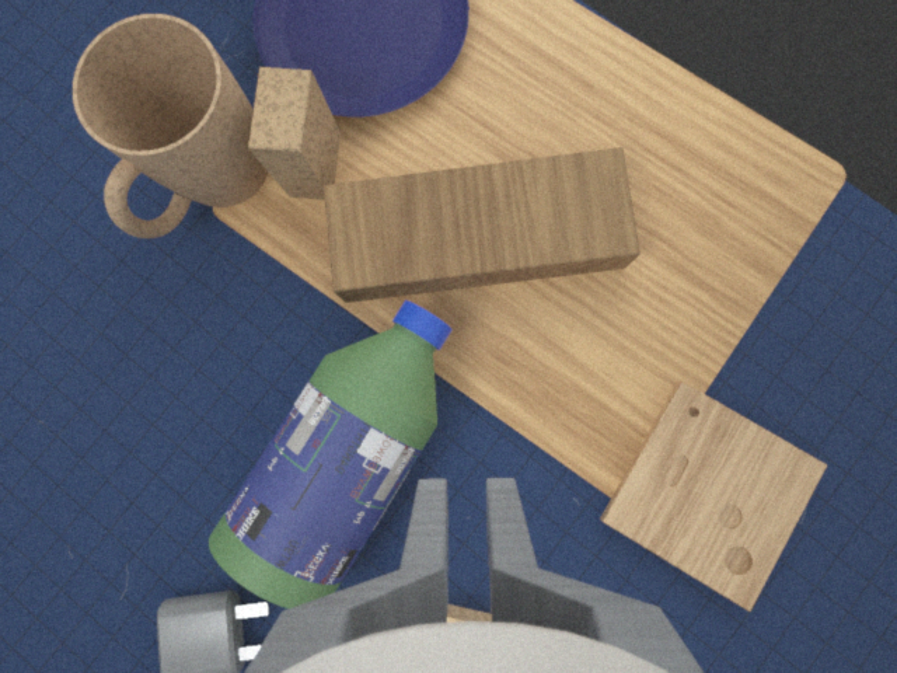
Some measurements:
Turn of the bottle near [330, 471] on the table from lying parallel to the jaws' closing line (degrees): 57 deg
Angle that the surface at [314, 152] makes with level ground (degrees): 90 deg
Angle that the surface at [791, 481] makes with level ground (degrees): 0 deg
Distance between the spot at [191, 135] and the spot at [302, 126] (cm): 5.3 cm
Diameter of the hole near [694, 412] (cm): 0.6 cm
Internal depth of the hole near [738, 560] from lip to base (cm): 0.5 cm
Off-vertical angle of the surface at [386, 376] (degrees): 54 deg
